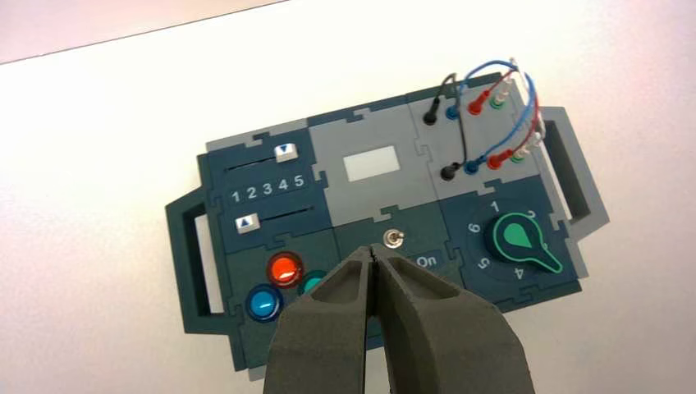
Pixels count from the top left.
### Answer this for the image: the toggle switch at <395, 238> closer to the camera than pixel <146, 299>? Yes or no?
Yes.

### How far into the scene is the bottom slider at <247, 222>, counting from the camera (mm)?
310 millimetres.

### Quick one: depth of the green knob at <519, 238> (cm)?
29.7 centimetres.

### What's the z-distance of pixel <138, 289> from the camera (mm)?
398 millimetres.

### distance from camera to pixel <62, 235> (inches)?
16.2 inches.

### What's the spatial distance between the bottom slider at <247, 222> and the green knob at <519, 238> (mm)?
232 millimetres.

